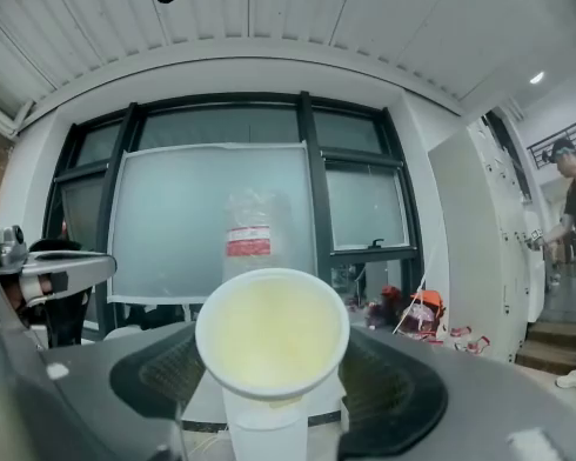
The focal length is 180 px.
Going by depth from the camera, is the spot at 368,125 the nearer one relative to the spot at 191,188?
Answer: no
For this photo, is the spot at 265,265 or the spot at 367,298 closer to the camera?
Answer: the spot at 265,265
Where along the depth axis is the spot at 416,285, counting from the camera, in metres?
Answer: about 1.37 metres
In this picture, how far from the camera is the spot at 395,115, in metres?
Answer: about 1.54 metres
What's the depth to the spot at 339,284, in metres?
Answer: about 1.46 metres
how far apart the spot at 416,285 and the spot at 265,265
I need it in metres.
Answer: about 1.50 metres
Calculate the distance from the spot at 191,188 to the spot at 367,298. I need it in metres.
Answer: about 1.84 metres
